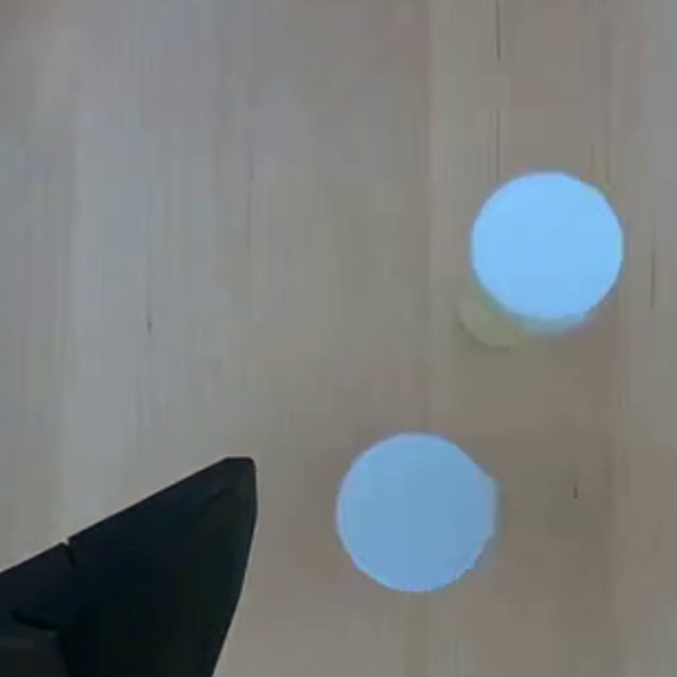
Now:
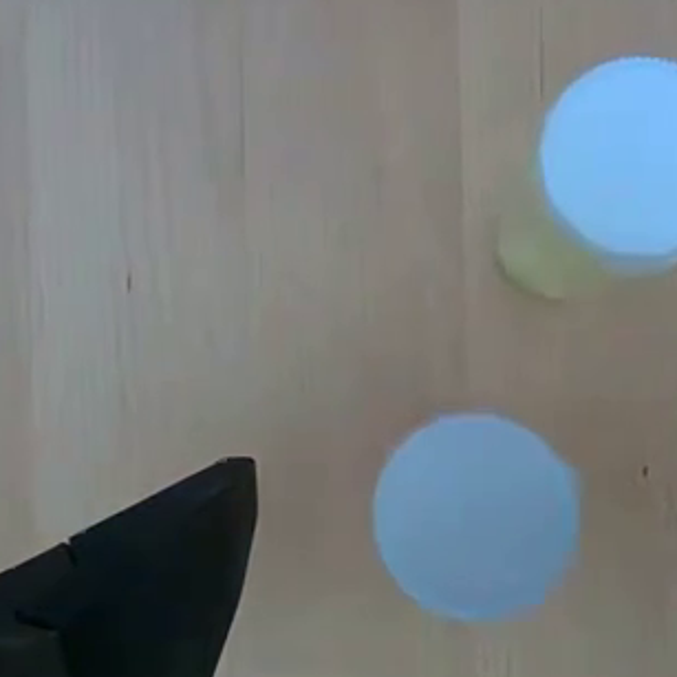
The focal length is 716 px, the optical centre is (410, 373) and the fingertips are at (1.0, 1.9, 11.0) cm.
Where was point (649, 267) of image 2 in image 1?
[547, 328]
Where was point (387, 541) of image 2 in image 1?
[349, 534]
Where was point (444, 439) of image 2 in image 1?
[391, 454]
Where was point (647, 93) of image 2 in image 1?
[548, 202]
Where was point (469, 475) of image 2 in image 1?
[410, 479]
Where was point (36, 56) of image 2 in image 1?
[83, 139]
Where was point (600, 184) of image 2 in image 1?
[515, 266]
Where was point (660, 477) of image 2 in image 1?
[588, 493]
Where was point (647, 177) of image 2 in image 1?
[550, 262]
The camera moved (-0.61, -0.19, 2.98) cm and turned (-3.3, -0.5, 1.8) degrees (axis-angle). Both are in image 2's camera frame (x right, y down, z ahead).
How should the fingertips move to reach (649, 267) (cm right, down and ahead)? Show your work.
Match in image 1: (547, 328)
Lens distortion: small
Corrected for the turn = (547, 328) rotated by (3.3, 0.5, -1.8) degrees = (552, 282)
Parallax in x = 552 - 649 = -97 px
Pixels from centre = 552 - 410 = 142 px
Depth = (focal length * move right - pixels from centre * move ahead) / parallax = (716 * (-0.61) - 142 * 2.98) / (-97) = (-436.76 - 423.16) / (-97) = -859.92 / (-97) = 8.9 cm
Right of the camera = (x - centre x) * depth / focal length = (649 - 410) * 8.9 / 716 = 3.0 cm
Down from the camera = (y - centre y) * depth / focal length = (267 - 373) * 8.9 / 716 = -1.3 cm
Offset = (right, down, depth) - fingertips = (3.0, -1.3, 8.9) - (1.0, 1.9, 11.0) = (2.0, -3.2, -2.1) cm
Between the fingers? no
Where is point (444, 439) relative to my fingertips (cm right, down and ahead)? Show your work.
Match in image 1: (391, 454)
Lens distortion: small
Corrected for the turn = (391, 454) rotated by (3.3, 0.5, -1.8) degrees = (399, 413)
Parallax in x = 399 - 444 = -45 px
Pixels from centre = 399 - 410 = -11 px
Depth = (focal length * move right - pixels from centre * move ahead) / parallax = (716 * (-0.61) - (-11) * 2.98) / (-45) = (-436.76 - (-32.78)) / (-45) = -403.98 / (-45) = 9.0 cm
Right of the camera = (x - centre x) * depth / focal length = (444 - 410) * 9.0 / 716 = 0.4 cm
Down from the camera = (y - centre y) * depth / focal length = (439 - 373) * 9.0 / 716 = 0.8 cm
Offset = (right, down, depth) - fingertips = (0.4, 0.8, 9.0) - (1.0, 1.9, 11.0) = (-0.6, -1.1, -2.0) cm
Between the fingers? maybe
